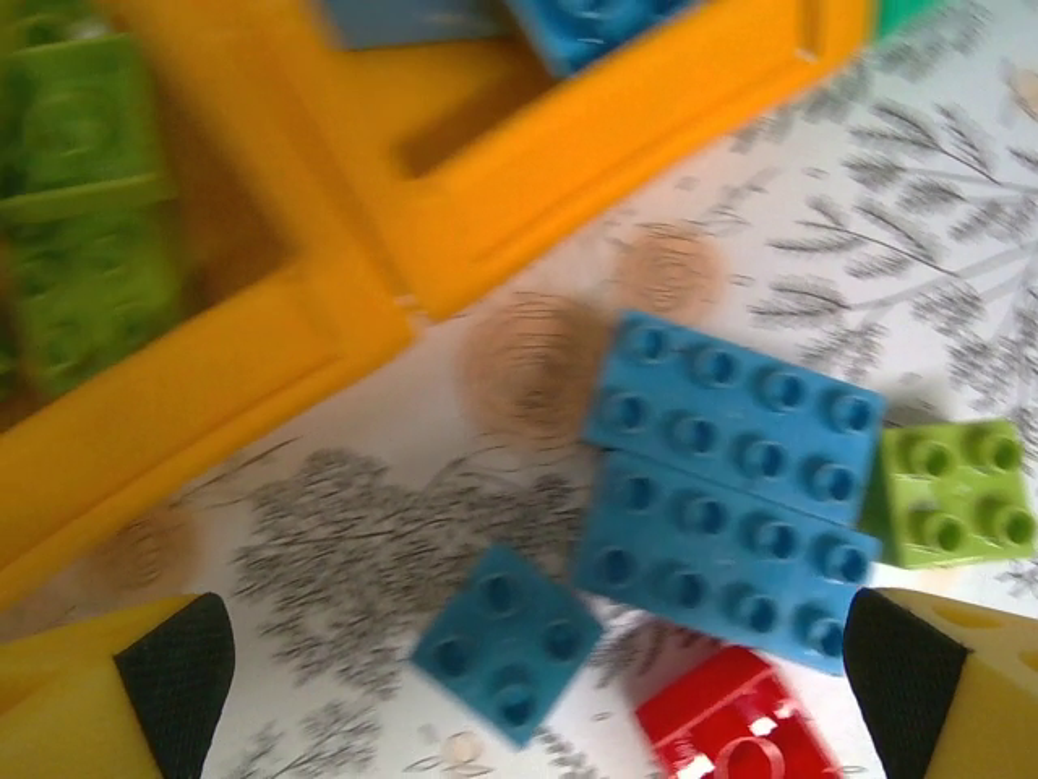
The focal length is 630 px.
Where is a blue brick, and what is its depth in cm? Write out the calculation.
Position in the image: (513, 636)
Edge pixels: (464, 704), (553, 584)
Apparent size = √((553 - 464)² + (704 - 584)²) = 149 px
Physical size ≈ 3.1 cm
Distance from the camera = focal length · physical size / apparent size = 630 · 3.1 / 149 = 13.1 cm
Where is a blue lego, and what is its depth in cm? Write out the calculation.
Position in the image: (733, 567)
Edge pixels: (701, 630), (747, 493)
Apparent size = √((747 - 701)² + (630 - 493)²) = 145 px
Physical size ≈ 3.1 cm
Distance from the camera = focal length · physical size / apparent size = 630 · 3.1 / 145 = 13.5 cm
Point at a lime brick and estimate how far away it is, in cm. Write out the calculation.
Position in the image: (946, 502)
Edge pixels: (938, 426), (951, 564)
Apparent size = √((951 - 938)² + (564 - 426)²) = 139 px
Physical size ≈ 3.0 cm
Distance from the camera = focal length · physical size / apparent size = 630 · 3.0 / 139 = 13.6 cm
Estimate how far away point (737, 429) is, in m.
0.141
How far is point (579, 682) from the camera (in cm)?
15.1
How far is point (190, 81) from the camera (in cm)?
8.9
